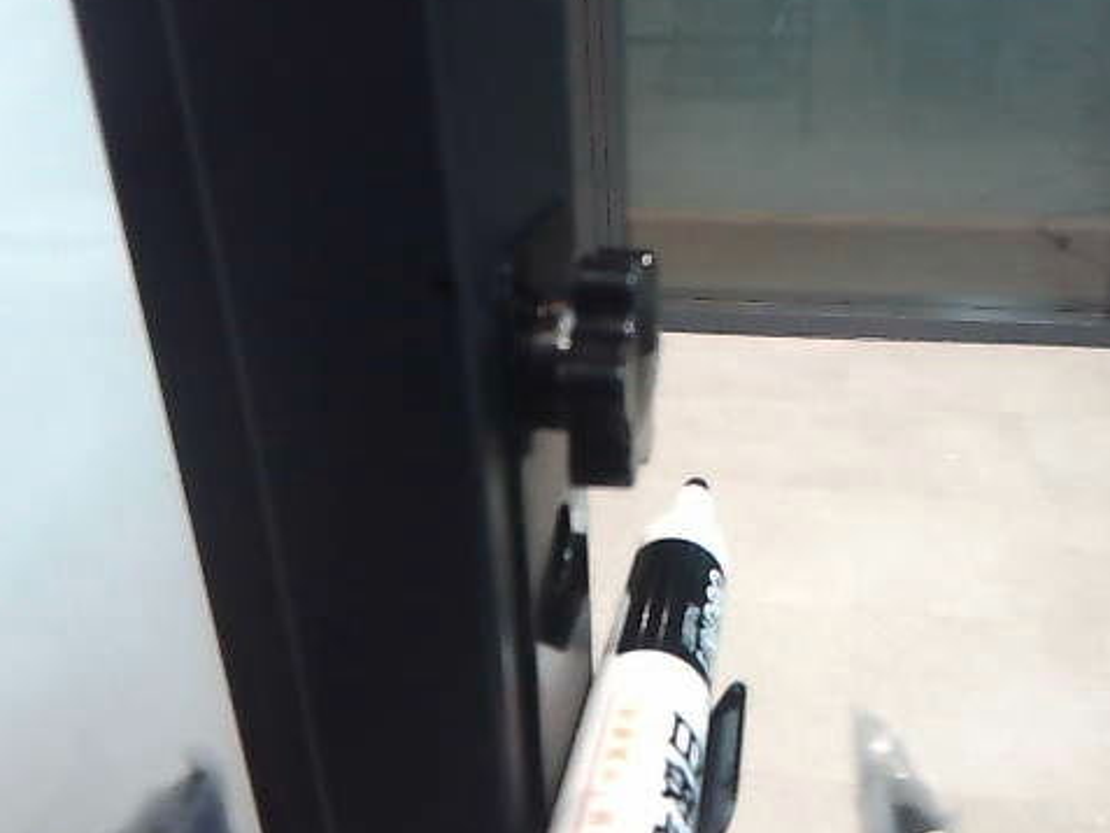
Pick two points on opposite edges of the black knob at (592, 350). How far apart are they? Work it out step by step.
Actual size ≈ 2.2 cm
Endpoints: (592, 252), (592, 485)
Size in the image = 485 - 252 = 233 px
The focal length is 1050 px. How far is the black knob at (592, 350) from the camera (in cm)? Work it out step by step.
Depth = focal length * actual size / size in the image = 1050 * 2.2 / 233 = 9.9 cm
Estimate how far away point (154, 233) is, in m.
0.087
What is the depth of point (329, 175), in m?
0.077
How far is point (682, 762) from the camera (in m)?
0.116
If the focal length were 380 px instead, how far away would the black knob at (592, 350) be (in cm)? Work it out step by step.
Depth = focal length * actual size / size in the image = 380 * 2.2 / 233 = 3.6 cm
